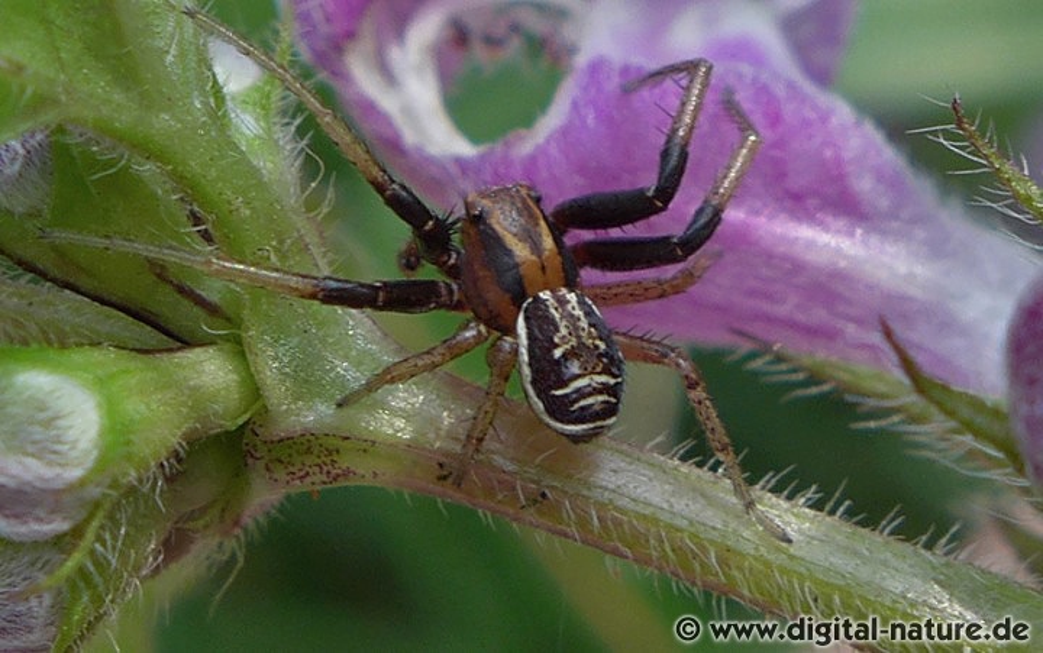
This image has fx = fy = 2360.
Width-wise, the spider comes in at 0.4 inches.
The range from the camera to the spider is 1.7 inches.
